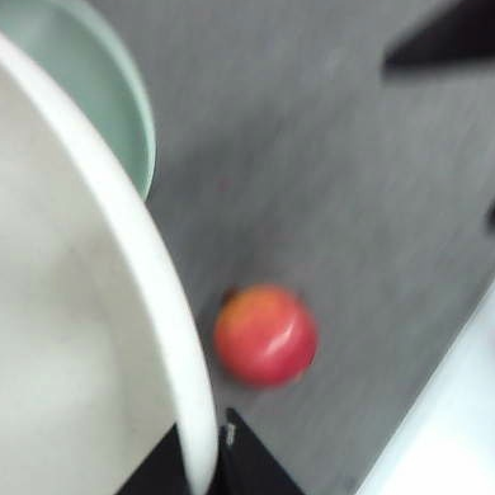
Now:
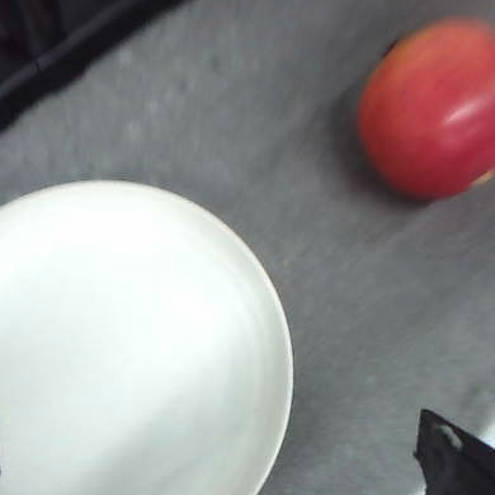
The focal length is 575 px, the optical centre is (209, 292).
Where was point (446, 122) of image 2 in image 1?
[267, 356]
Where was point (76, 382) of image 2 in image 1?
out of view
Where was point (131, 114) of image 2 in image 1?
hidden
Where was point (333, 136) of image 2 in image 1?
[201, 343]
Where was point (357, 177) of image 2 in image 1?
[222, 370]
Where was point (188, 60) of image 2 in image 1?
hidden
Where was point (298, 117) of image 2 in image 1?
hidden
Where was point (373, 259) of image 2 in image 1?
hidden
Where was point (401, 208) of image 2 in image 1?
[254, 387]
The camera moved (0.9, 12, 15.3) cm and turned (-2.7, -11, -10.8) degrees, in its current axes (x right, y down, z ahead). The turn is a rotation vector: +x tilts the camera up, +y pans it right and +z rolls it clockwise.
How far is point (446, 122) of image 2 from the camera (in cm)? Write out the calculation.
In image 1: (267, 356)
Lens distortion: small
With the camera's turn undone = (267, 356) rotated by (2.7, 11, 10.8) degrees = (370, 351)
Parallax in y = 351 - 122 = 229 px
Pixels from centre = 351 - 292 = 59 px
Depth = (focal length * move down - pixels from centre * move ahead) / parallax = (575 * 12 - 59 * 15.3) / 229 = (6900 - 902.7) / 229 = 5997.3 / 229 = 26.2 cm
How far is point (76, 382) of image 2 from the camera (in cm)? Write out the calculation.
In image 1: out of view, so can't triangulate
Estimated depth: about 30.7 cm
